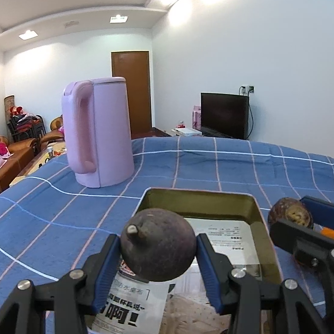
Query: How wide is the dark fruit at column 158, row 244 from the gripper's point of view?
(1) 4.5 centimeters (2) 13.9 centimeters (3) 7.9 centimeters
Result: (1)
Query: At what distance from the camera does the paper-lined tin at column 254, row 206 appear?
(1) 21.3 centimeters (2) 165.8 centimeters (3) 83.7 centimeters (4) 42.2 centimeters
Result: (1)
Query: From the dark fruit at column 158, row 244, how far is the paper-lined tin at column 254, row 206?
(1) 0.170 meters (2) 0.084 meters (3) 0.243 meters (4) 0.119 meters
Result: (1)
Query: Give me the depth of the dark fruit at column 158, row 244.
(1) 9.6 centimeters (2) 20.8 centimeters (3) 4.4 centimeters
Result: (1)
